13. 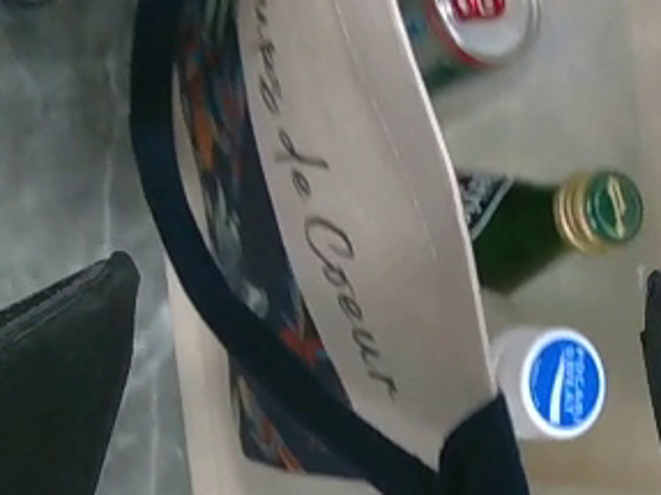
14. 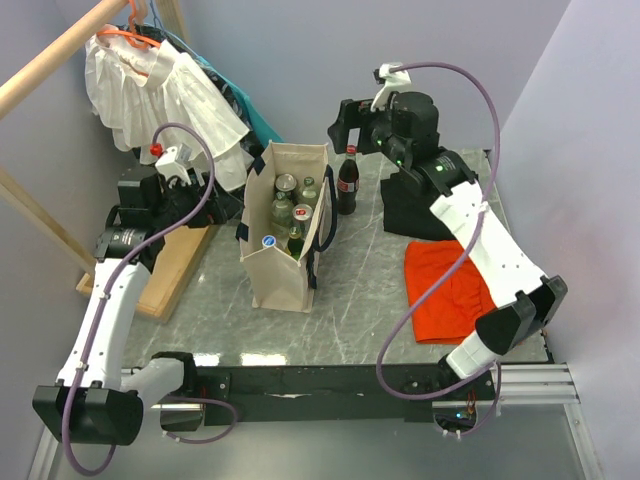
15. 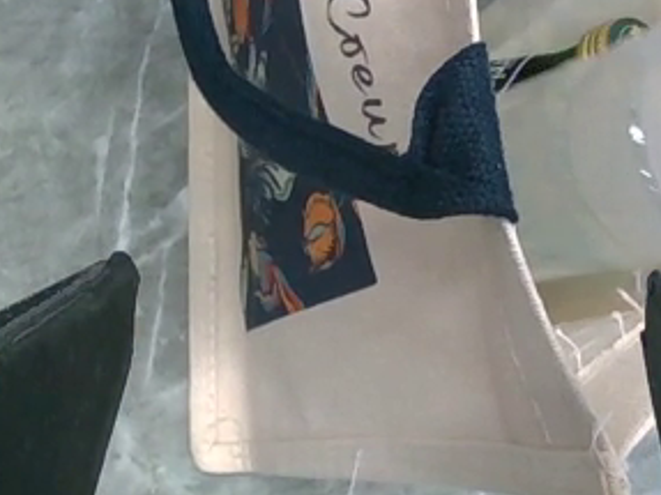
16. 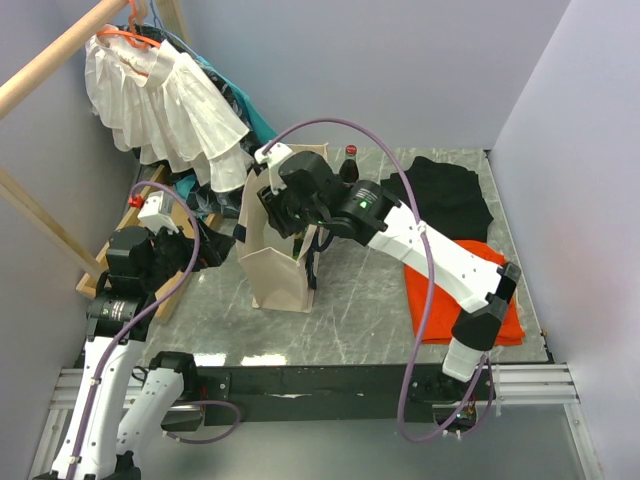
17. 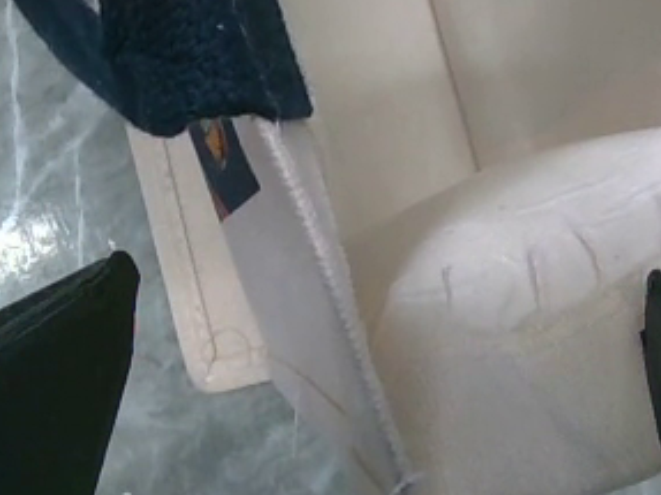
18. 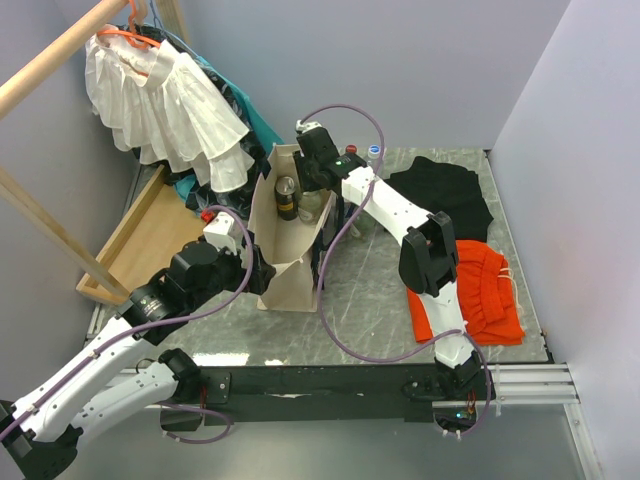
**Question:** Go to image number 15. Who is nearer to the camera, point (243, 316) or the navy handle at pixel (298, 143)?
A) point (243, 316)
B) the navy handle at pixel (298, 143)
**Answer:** B

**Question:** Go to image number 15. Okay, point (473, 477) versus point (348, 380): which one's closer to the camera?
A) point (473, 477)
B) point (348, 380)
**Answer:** A

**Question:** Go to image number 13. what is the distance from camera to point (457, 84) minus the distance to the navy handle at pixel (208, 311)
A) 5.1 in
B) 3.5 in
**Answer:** B

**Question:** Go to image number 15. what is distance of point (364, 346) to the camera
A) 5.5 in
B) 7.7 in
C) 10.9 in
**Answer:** C

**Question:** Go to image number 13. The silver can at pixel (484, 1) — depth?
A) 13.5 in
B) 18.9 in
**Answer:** A

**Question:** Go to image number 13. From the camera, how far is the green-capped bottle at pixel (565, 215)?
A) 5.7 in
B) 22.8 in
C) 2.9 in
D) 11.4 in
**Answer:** D

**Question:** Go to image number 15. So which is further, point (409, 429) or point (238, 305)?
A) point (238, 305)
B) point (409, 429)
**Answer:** A

